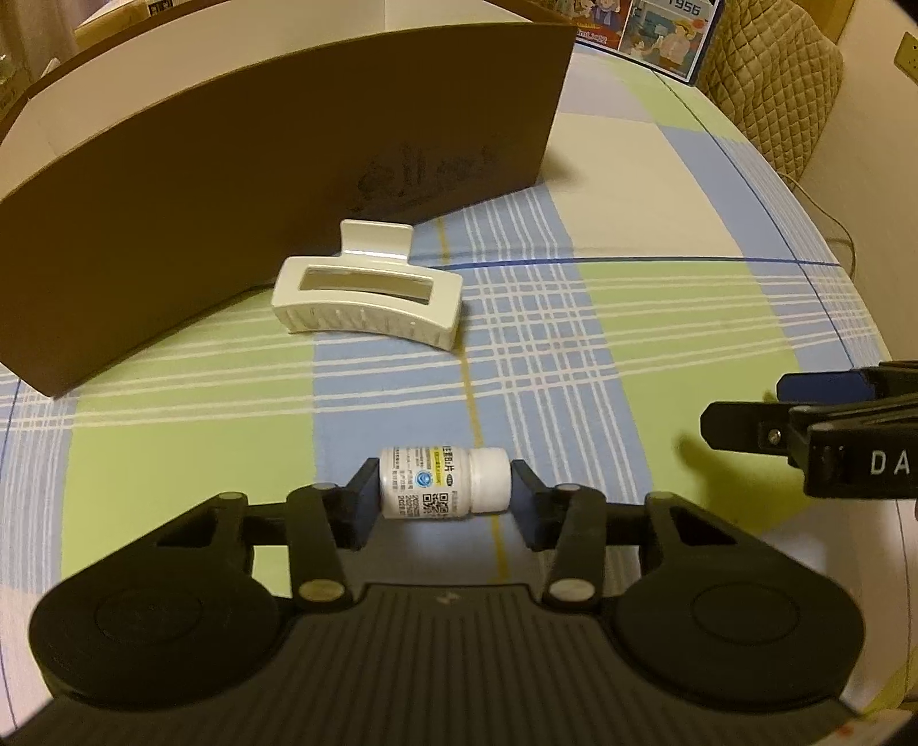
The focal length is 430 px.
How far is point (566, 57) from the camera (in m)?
0.171
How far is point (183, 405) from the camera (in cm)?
17.3
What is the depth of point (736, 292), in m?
0.227
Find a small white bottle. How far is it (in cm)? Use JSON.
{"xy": [422, 480], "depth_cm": 13.7}
